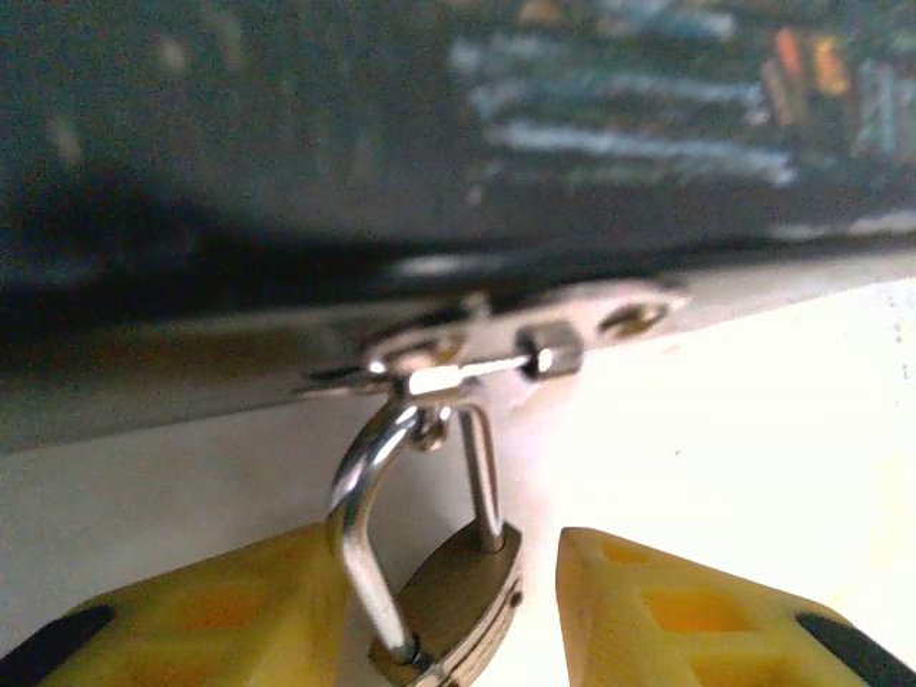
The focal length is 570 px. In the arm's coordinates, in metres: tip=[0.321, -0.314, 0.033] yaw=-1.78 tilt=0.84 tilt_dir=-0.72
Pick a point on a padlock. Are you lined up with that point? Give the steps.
Padlock: at (444, 629)
Spot straight below the gripper: (421, 547)
Gap right in the picture: about -0.002 m
Gap up in the picture: about -0.012 m
Picture right, in the arm's axes = (cos(yaw), sin(yaw)) = (cos(-1.78), sin(-1.78)) = (-0.208, -0.978)
Picture up, in the arm's axes = (-sin(yaw), cos(yaw)) = (0.978, -0.208)
Move = gap right * picture right + gap up * picture up = -0.002 * (-0.208, -0.978) + (-0.012) * (0.978, -0.208) = (-0.011, 0.004) m
Goal = tip + move = (0.321, -0.314) + (-0.011, 0.004) = (0.310, -0.310) m
Distance to move = sqrt((-0.011)^2 + 0.004^2) = 0.012 m
Lined up (within 0.02 m)? 0.012 < 0.02, so yes
